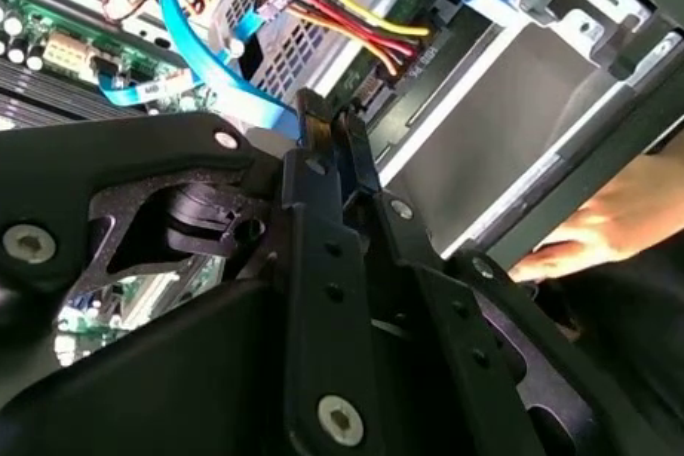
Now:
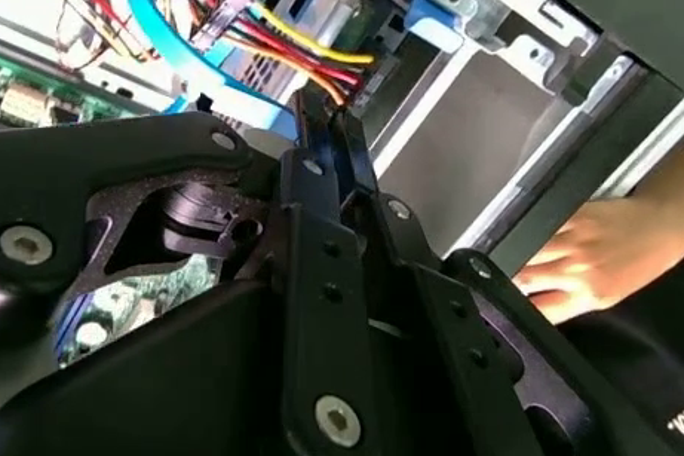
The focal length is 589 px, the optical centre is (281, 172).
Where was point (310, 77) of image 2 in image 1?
[365, 47]
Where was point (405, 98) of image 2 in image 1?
[454, 67]
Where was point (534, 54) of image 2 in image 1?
[585, 27]
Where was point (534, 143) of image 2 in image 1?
[576, 113]
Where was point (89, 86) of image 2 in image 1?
[128, 36]
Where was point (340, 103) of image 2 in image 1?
[393, 73]
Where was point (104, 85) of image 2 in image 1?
[143, 35]
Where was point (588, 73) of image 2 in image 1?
[637, 48]
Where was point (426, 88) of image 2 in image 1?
[475, 58]
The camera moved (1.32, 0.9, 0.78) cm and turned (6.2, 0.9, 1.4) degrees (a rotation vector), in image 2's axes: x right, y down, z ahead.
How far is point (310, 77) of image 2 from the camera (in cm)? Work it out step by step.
Same point in image 1: (365, 47)
Lens distortion: small
Without the rotation = (365, 47) rotated by (-6.2, -0.9, -1.4) degrees = (352, 111)
Disparity in x = 352 - 310 = 42 px
Pixels from centre = 352 - 281 = 71 px
Depth = (focal length * move right - pixels from centre * move ahead) / disparity = (589 * 1.32 - 71 * 0.78) / 42 = (777.48 - 55.38) / 42 = 722.1 / 42 = 17.2 cm
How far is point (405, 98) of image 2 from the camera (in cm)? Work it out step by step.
Same point in image 1: (454, 67)
Lens distortion: small
Without the rotation = (454, 67) rotated by (-6.2, -0.9, -1.4) degrees = (440, 128)
Disparity in x = 440 - 405 = 35 px
Pixels from centre = 440 - 281 = 159 px
Depth = (focal length * move right - pixels from centre * move ahead) / disparity = (589 * 1.32 - 159 * 0.78) / 35 = (777.48 - 124.02) / 35 = 653.46 / 35 = 18.7 cm
